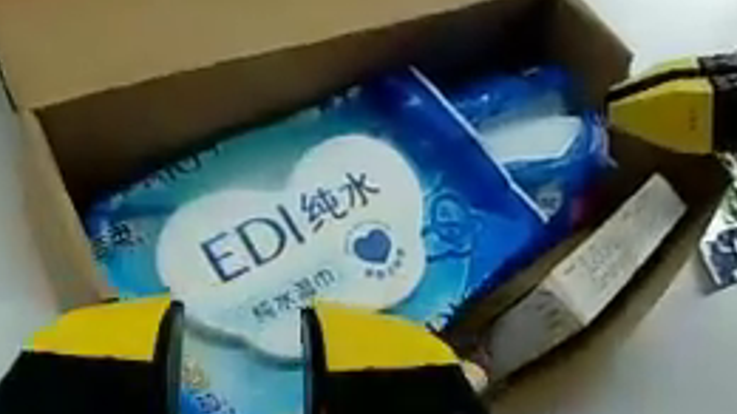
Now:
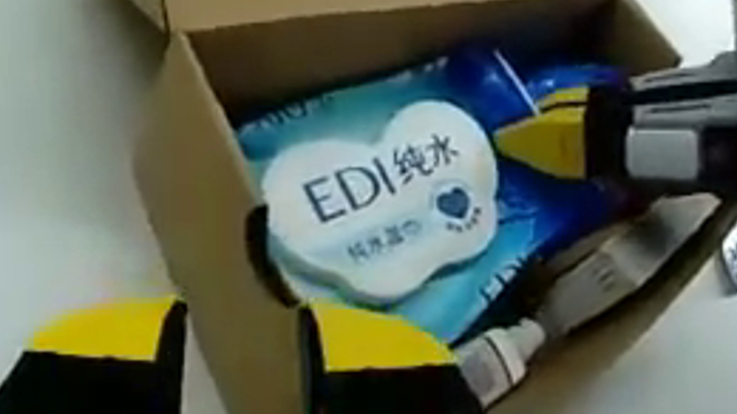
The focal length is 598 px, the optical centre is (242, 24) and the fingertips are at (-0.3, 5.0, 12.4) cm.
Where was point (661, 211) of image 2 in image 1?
[622, 223]
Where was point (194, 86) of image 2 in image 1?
[45, 164]
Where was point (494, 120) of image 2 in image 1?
[420, 148]
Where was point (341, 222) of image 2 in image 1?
[244, 280]
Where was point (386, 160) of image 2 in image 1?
[293, 207]
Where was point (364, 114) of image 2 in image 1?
[267, 159]
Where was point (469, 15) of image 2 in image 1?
[380, 38]
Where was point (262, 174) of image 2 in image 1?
[158, 237]
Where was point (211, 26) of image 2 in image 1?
[62, 99]
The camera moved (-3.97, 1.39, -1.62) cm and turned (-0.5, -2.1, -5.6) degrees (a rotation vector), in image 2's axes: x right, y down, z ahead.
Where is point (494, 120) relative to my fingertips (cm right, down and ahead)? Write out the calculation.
Same point in image 1: (420, 148)
Lens distortion: too large to triangulate
Depth by eye ≈ 25.5 cm
Right of the camera ≈ 11.6 cm
Down from the camera ≈ 4.4 cm
From the fingertips = (right, down, depth) - fingertips = (11.6, 4.4, 25.5) - (-0.3, 5.0, 12.4) = (11.9, -0.6, 13.1) cm
Is that point where the fingertips would close? no
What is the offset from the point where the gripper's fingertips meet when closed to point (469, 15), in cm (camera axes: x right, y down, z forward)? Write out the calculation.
Same point in image 1: (380, 38)
Lens distortion: too large to triangulate
Depth by eye ≈ 25.7 cm
Right of the camera ≈ 10.2 cm
Down from the camera ≈ -0.4 cm
From the fingertips = (right, down, depth) - fingertips = (10.2, -0.4, 25.7) - (-0.3, 5.0, 12.4) = (10.5, -5.4, 13.3) cm
Is that point where the fingertips would close? no
